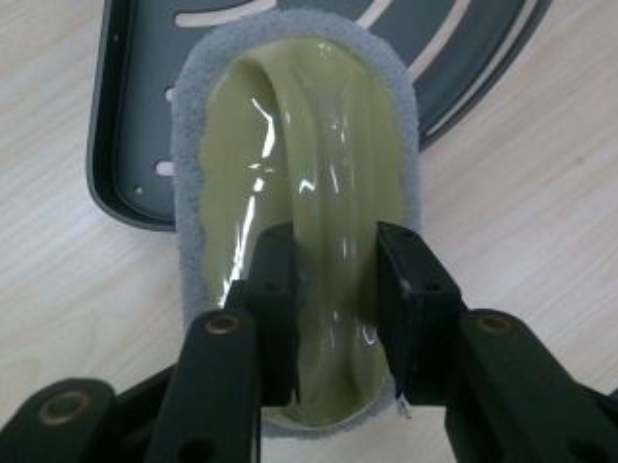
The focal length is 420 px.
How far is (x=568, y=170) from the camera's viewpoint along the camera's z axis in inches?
10.78

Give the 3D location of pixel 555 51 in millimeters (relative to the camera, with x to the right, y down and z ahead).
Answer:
(153, -113, 264)

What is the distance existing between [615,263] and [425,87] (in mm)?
178

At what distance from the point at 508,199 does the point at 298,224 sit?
216mm

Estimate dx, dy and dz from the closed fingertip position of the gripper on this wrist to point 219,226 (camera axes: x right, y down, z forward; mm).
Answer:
(-31, -8, 1)

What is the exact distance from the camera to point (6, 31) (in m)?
0.21

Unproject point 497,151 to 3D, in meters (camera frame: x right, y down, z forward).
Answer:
(0.117, -0.050, 0.264)

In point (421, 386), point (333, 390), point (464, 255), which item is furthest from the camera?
point (464, 255)

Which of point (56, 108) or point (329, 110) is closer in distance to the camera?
point (329, 110)

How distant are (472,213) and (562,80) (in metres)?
0.10

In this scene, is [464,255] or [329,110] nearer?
[329,110]

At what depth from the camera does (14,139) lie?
0.21 m

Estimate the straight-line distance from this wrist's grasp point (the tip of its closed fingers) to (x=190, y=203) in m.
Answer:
0.04

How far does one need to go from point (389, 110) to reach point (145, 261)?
16.8cm

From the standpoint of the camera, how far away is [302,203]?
3.74 inches

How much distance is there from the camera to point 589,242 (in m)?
0.28

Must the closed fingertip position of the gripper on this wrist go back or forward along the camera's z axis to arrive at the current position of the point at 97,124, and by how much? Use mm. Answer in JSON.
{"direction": "forward", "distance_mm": 77}

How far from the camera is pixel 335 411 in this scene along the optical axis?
0.10 metres

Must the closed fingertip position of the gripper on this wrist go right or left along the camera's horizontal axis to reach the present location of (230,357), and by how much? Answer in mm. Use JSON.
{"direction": "left", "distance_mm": 18}

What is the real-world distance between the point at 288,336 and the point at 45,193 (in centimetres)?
20.4

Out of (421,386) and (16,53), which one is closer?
(421,386)

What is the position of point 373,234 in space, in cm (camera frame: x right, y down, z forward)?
(1.5, 0.1, 10.0)

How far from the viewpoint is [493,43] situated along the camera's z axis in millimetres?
253

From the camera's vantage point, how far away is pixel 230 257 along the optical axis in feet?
0.37

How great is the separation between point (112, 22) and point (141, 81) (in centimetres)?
3.4

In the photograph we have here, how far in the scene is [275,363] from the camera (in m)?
0.08

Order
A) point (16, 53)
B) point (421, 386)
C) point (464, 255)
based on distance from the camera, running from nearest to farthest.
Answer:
point (421, 386)
point (16, 53)
point (464, 255)
